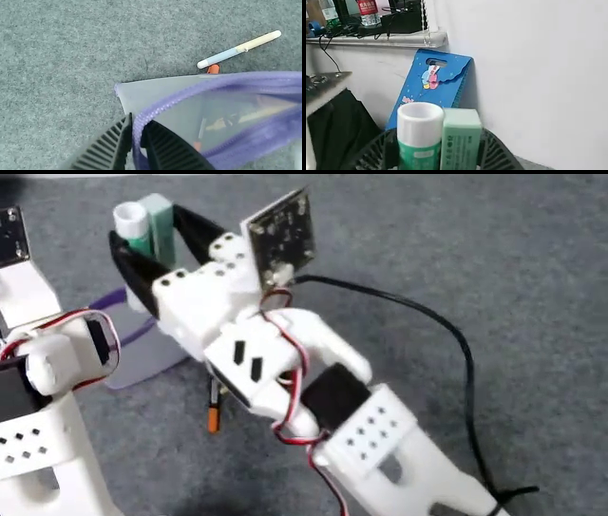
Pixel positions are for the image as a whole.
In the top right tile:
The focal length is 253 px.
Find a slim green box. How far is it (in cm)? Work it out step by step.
Position in the image: (458, 164)
Opposite edges: (440, 163), (476, 166)
Size in pixels = sqrt((476 - 440)^2 + (166 - 163)^2) = 36 px
Real size ≈ 1.7 cm
Distance from the camera = focal length * real size / size in pixels = 253 * 1.7 / 36 = 11.9 cm
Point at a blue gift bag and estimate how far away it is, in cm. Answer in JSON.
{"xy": [430, 85], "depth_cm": 59.7}
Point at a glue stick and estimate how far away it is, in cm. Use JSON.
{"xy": [418, 169], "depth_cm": 11.5}
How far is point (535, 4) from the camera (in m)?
0.416
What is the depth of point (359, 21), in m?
1.187
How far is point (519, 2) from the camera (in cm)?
43.4
